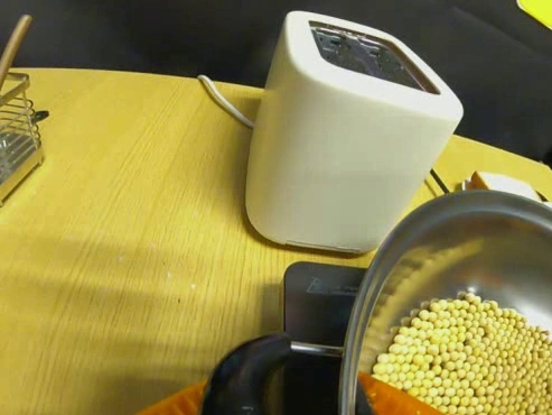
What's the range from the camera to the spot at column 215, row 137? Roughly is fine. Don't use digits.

fifteen inches

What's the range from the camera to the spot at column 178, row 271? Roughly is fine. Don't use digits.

nine inches

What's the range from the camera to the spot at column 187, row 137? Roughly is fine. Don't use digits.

fourteen inches

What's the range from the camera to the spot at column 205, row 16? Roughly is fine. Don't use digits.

twenty inches

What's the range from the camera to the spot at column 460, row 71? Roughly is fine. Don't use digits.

twenty-four inches

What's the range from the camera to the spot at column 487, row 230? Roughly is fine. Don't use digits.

eight inches

